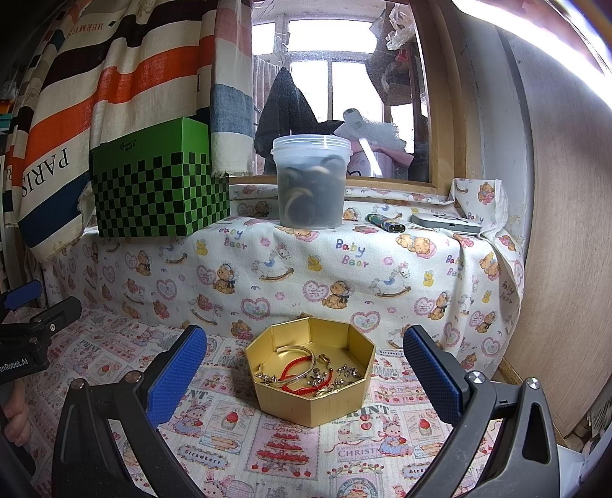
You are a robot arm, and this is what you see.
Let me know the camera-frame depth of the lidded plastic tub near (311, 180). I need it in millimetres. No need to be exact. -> 246 mm
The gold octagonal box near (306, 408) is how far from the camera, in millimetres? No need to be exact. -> 157 mm
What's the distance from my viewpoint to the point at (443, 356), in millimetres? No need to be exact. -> 75 mm
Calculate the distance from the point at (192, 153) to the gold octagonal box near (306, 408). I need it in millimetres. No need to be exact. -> 278 mm
